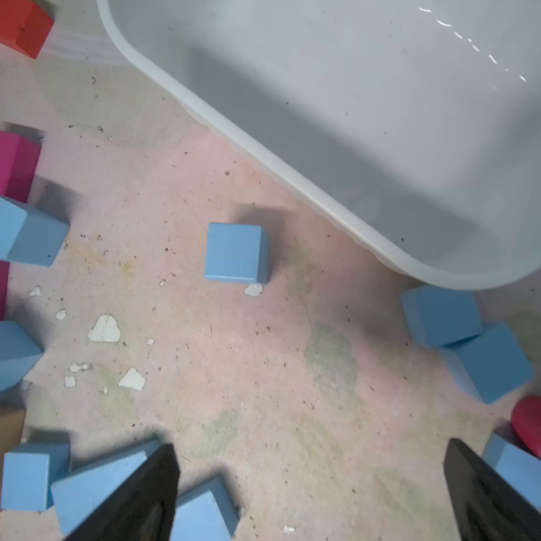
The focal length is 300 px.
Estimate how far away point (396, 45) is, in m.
0.198
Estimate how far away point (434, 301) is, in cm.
16.0
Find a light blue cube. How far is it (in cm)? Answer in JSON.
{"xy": [21, 235], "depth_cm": 17.7}
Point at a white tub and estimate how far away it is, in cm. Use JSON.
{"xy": [448, 121], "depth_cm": 19.4}
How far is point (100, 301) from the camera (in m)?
0.199
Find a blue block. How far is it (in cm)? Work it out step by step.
Location: (238, 243)
Opposite edges: (236, 282), (239, 224)
Size in pixels = √((239 − 236)² + (282 − 224)²) = 58 px
Physical size ≈ 3.0 cm
Distance = focal length × physical size / size in pixels = 300 × 3.0 / 58 = 15.5 cm
